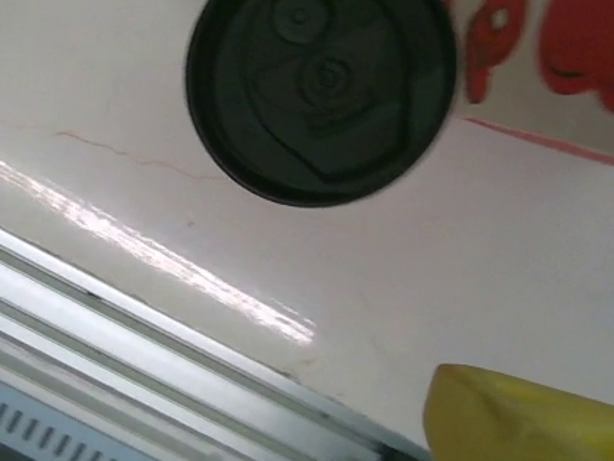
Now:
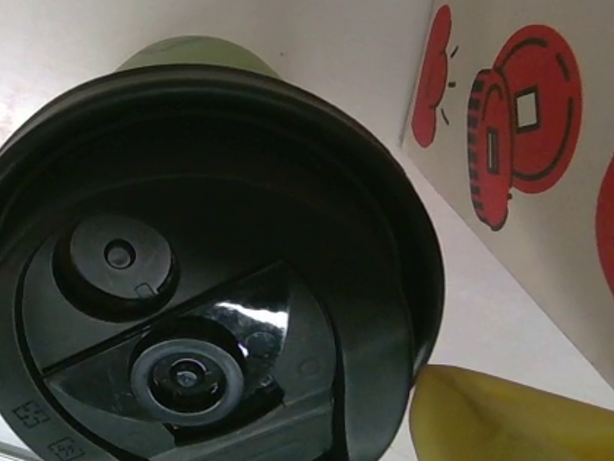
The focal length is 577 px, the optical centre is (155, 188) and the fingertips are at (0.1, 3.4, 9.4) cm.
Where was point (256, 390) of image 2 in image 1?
[361, 88]
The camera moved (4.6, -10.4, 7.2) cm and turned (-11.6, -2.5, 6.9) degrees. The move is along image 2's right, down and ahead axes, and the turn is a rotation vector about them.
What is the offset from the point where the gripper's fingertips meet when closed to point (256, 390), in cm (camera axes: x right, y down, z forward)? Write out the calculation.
Same point in image 1: (361, 88)
Lens distortion: small
Corrected for the turn = (361, 88) rotated by (11.6, 2.5, -6.9) degrees = (382, -70)
Disparity in y = -70 − 390 = -460 px
Pixels from centre = -70 − 188 = -258 px
Depth = (focal length × move down − pixels from centre × move ahead) ÷ disparity = (577 × (-10.4) − (-258) × 7.2) ÷ (-460) = (-6000.8 − (-1857.6)) ÷ (-460) = -4143.2 ÷ (-460) = 9.0 cm
Right of the camera = (x − centre x) × depth ÷ focal length = (256 − 155) × 9.0 ÷ 577 = 1.6 cm
Down from the camera = (y − centre y) × depth ÷ focal length = (390 − 188) × 9.0 ÷ 577 = 3.2 cm
Offset = (right, down, depth) − fingertips = (1.6, 3.2, 9.0) − (0.1, 3.4, 9.4) = (1.5, -0.2, -0.4) cm
Between the fingers? yes
